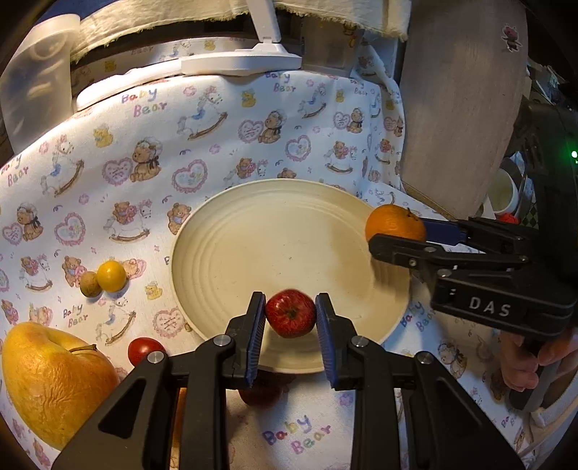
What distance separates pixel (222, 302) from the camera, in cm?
Estimated at 15.5 centimetres.
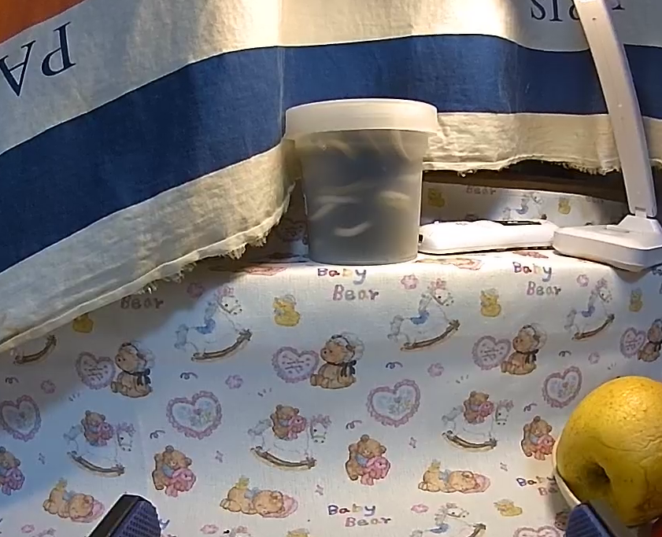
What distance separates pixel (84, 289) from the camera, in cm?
Estimated at 23.8 centimetres.
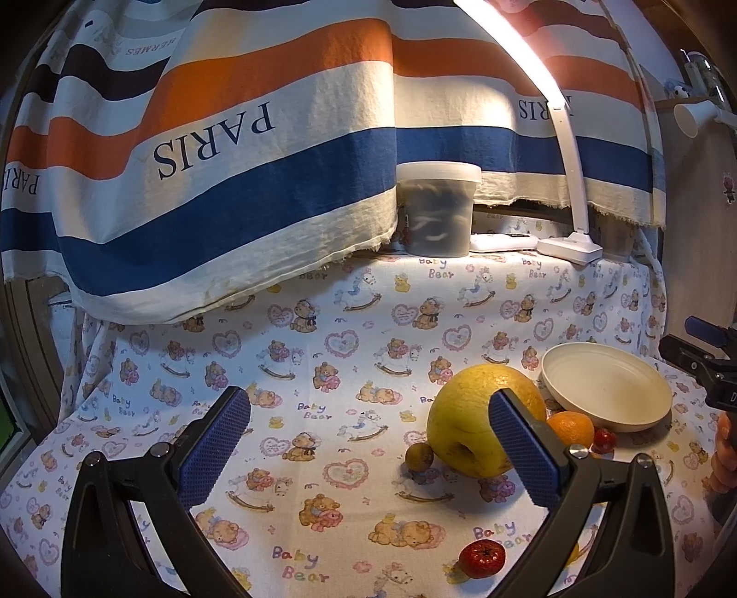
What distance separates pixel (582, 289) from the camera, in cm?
Estimated at 31.4 centimetres.
